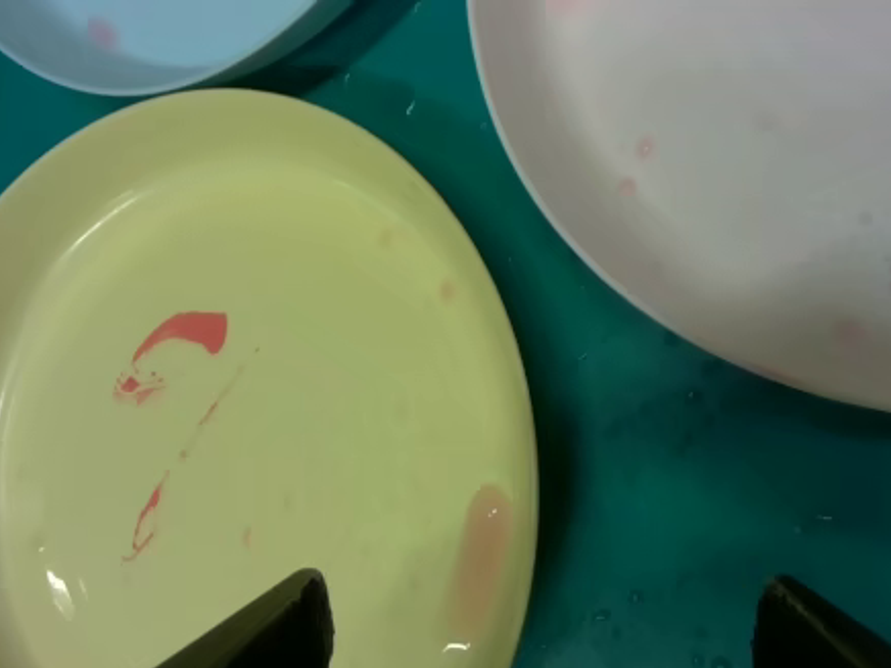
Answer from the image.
Question: Robot, is the plate seen at (x=211, y=409) under 6.9 centimeters from your finger tips? Yes or no?
Answer: no

